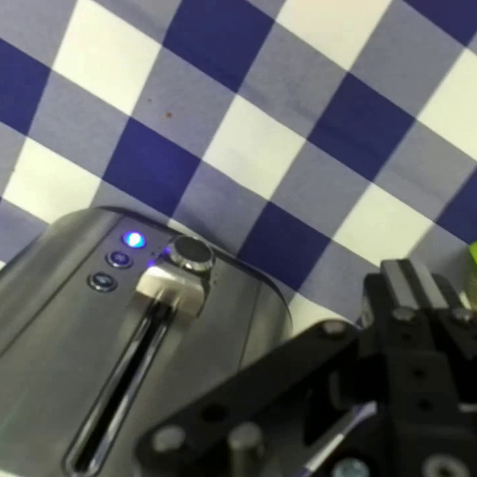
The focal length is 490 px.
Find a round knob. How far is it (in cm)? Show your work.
Location: (192, 254)
Opposite edges: (169, 246), (214, 261)
Apparent size = sqrt((214 - 169)^2 + (261 - 246)^2) = 47 px
True size ≈ 2.2 cm
Depth = focal length * true size / apparent size = 490 * 2.2 / 47 = 22.9 cm
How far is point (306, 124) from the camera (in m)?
0.259
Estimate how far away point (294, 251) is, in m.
0.289
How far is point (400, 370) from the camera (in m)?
0.098
